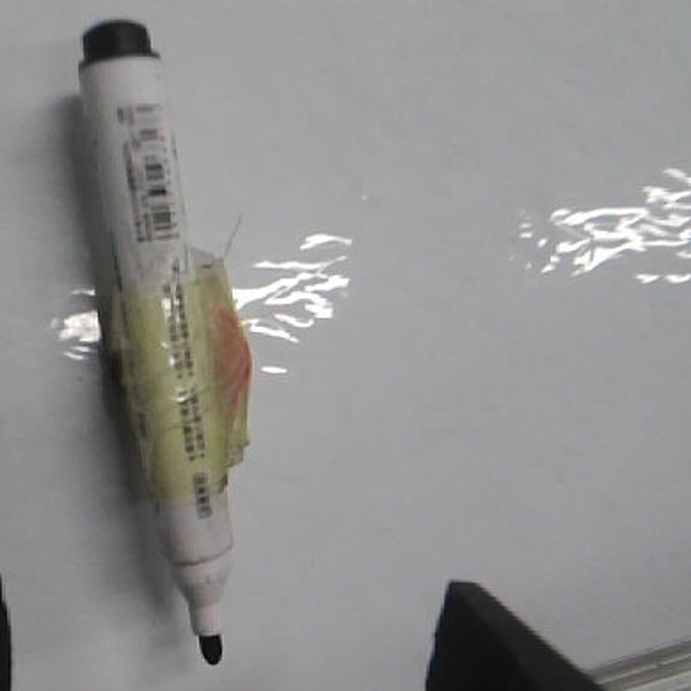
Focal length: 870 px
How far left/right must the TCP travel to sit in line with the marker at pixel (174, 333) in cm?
left by 0.9

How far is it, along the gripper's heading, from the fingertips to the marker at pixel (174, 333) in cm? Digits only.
6.8

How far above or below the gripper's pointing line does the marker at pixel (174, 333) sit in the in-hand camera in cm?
up by 2.2

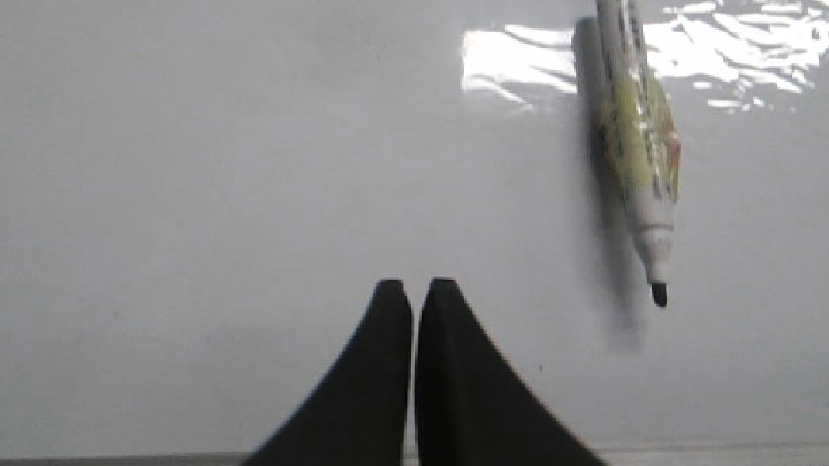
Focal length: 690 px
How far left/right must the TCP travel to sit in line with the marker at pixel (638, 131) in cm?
right by 8.3

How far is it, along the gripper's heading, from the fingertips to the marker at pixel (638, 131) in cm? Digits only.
13.8

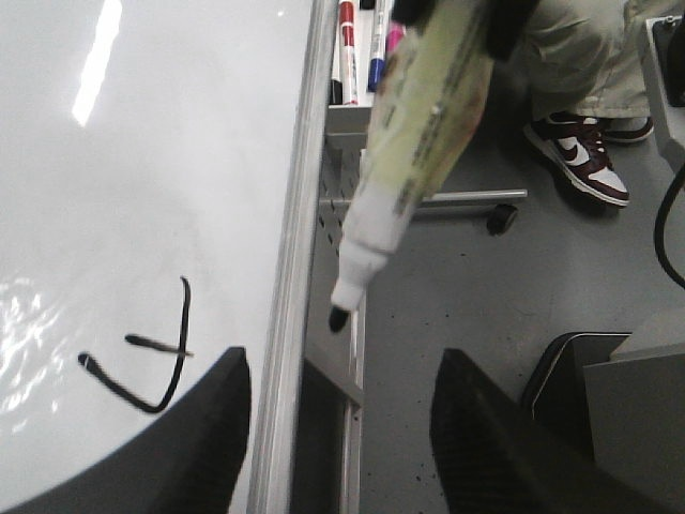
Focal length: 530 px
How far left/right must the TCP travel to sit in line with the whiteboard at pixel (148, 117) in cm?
left by 9.0

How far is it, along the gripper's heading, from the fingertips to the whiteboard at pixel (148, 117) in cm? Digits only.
15.8

